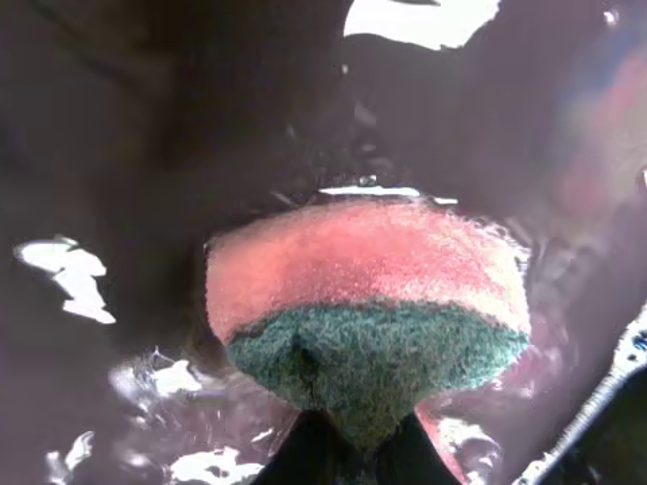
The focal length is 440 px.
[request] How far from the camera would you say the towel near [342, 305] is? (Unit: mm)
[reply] The camera can't see the towel from here.
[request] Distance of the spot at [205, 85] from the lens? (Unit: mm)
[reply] 63 mm
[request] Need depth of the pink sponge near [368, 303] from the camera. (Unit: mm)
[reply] 61 mm
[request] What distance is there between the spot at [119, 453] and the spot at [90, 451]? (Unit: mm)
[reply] 5 mm
